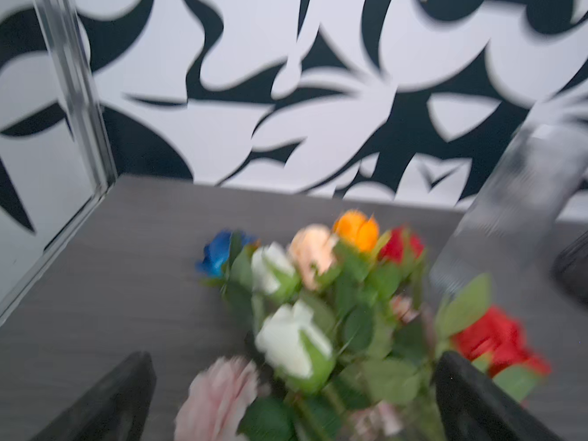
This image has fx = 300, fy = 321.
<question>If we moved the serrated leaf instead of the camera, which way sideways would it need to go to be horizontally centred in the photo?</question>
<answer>Left</answer>
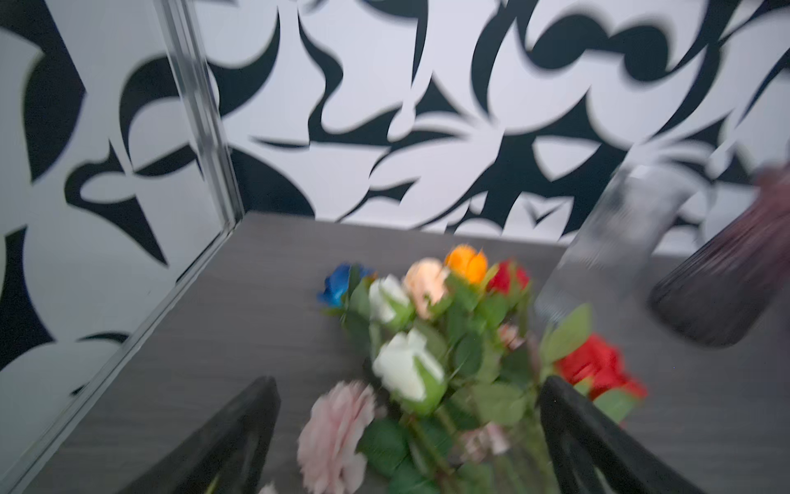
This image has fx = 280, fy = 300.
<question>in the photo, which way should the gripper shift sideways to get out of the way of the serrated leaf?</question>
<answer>Left</answer>
